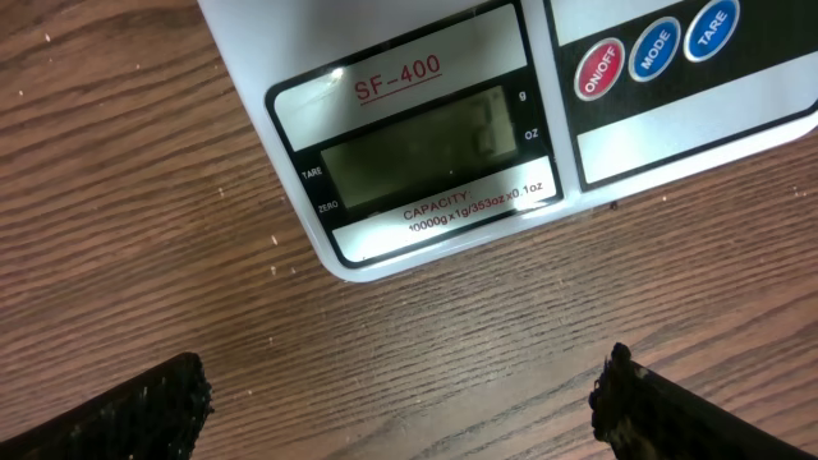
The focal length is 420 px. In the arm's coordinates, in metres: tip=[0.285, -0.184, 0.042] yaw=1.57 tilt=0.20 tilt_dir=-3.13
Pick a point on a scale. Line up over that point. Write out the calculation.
Scale: pixel (464, 119)
Where the gripper would land: (408, 291)
Offset right in the image ≈ 0.014 m
Offset up in the image ≈ 0.057 m
Image right, in the arm's axes = (cos(yaw), sin(yaw)) = (cos(1.57), sin(1.57)) = (0.001, 1.000)
Image up, in the arm's axes = (-sin(yaw), cos(yaw)) = (-1.000, 0.001)
Move = offset right * image right + offset up * image up = 0.014 * (0.001, 1.000) + 0.057 * (-1.000, 0.001) = (-0.057, 0.014) m
New position = tip + move = (0.285, -0.184) + (-0.057, 0.014) = (0.228, -0.170) m
Distance to move = sqrt((-0.057)^2 + 0.014^2) = 0.059 m
Lined up to begin with (within 0.02 m)? 0.059 >= 0.02, so no
